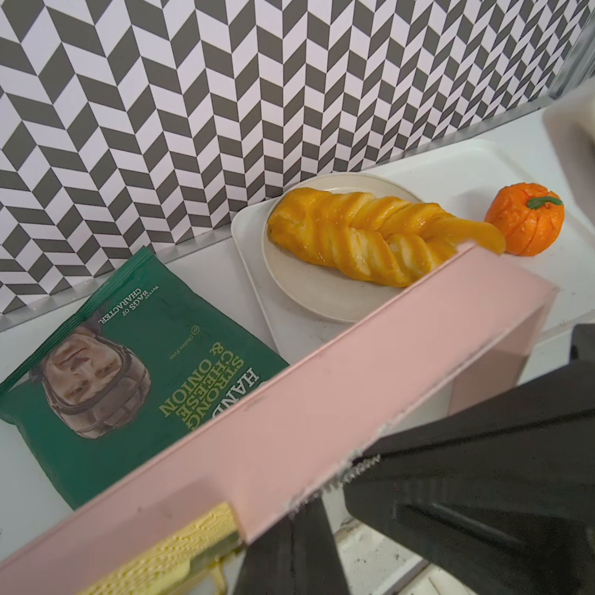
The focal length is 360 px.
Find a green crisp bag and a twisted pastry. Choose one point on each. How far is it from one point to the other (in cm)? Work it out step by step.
Green crisp bag: at (146, 364), depth ~ 33.7 cm
Twisted pastry: at (379, 239), depth ~ 35.9 cm
Difference in the image plane ~ 25.1 cm
Depth difference = 35.9 - 33.7 = 2.2 cm
Straight-line distance = sqrt(difference in the image plane**2 + depth difference**2) = sqrt(25.1**2 + 2.2**2) = 25.2 cm
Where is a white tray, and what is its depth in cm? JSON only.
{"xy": [455, 175], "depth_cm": 47.5}
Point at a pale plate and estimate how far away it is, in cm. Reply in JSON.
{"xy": [336, 297], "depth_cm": 38.2}
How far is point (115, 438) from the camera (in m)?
0.30
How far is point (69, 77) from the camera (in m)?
0.27
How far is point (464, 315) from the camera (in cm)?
10.4
